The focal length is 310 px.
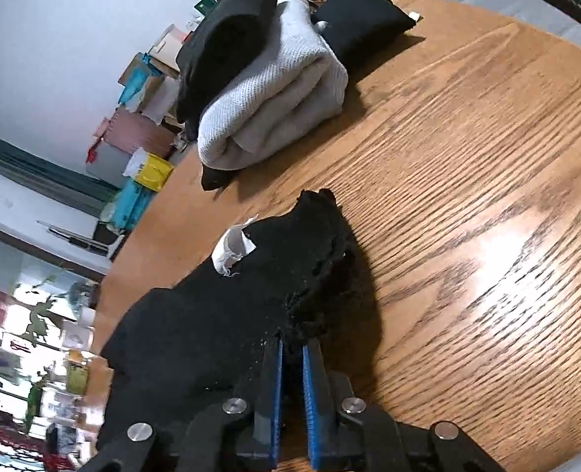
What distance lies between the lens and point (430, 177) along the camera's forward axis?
0.200 m

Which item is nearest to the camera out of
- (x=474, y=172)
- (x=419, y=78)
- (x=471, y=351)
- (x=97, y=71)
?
(x=471, y=351)

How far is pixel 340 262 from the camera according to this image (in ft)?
0.652

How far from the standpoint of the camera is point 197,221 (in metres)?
0.455

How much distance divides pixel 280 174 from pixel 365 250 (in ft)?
0.531

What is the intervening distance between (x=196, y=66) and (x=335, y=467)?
1.097ft

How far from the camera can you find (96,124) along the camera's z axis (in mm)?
2424

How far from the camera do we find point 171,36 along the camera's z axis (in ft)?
6.246

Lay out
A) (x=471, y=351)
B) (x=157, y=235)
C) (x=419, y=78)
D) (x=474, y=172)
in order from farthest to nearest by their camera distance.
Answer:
(x=157, y=235), (x=419, y=78), (x=474, y=172), (x=471, y=351)

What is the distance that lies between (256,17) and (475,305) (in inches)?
11.61

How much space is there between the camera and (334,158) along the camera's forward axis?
28.4 centimetres

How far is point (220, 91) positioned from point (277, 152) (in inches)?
4.08

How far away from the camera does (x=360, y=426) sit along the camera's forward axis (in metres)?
0.065

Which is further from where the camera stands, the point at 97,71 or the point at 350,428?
the point at 97,71

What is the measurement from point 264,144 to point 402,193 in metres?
0.180

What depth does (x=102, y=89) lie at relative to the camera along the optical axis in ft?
7.255

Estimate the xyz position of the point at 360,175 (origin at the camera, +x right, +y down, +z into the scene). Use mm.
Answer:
(59, -52, 250)

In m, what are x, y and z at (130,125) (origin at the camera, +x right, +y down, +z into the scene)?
(-1.399, -1.012, 2.316)

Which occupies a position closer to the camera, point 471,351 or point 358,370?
point 471,351

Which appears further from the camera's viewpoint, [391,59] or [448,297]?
[391,59]

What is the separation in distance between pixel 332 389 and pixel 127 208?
2.900m

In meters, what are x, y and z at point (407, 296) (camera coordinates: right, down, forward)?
(0.072, 0.036, 0.177)

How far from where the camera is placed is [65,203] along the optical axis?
8.360ft
